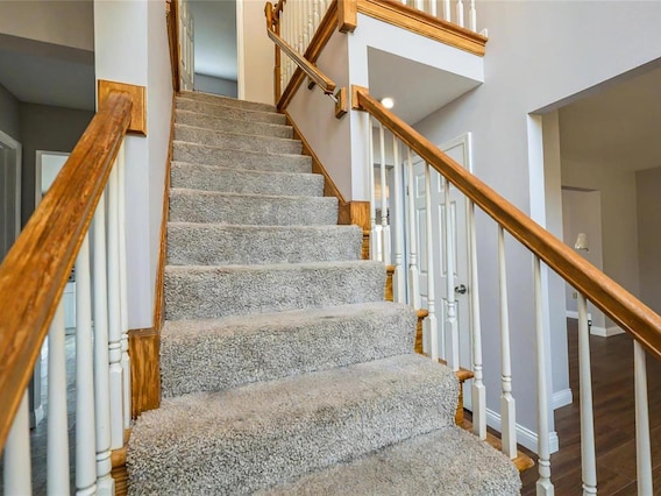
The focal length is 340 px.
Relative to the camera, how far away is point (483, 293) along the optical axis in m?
2.23

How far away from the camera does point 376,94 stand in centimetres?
238

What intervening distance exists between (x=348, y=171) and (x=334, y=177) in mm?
217

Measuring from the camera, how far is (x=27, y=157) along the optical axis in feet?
8.92

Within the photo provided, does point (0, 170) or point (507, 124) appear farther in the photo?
point (0, 170)

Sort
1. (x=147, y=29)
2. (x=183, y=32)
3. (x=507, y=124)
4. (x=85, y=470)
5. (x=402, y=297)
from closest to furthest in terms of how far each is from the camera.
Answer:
(x=85, y=470) < (x=147, y=29) < (x=402, y=297) < (x=507, y=124) < (x=183, y=32)

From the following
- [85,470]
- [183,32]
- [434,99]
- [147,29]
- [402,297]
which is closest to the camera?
[85,470]

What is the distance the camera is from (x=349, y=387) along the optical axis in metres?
1.09

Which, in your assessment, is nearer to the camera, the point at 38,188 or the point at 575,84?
the point at 575,84

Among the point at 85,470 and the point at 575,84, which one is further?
the point at 575,84

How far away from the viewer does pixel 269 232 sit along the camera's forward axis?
165 cm

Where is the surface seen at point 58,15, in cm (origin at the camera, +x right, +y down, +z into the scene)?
(-120, -103, 156)

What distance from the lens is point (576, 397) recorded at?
2740mm

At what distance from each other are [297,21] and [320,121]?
44.7 inches

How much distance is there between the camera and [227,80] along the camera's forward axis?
19.9ft

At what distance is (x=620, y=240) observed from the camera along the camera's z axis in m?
4.69

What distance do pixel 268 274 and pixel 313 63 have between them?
168cm

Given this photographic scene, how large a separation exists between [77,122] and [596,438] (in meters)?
4.45

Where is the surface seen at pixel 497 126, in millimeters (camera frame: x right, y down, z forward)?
(1068, -775, 2115)

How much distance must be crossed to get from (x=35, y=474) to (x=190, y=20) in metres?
4.07

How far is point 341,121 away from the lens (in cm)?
194

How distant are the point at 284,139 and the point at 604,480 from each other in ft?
9.49

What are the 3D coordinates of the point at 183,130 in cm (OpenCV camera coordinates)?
(-99, -79, 234)
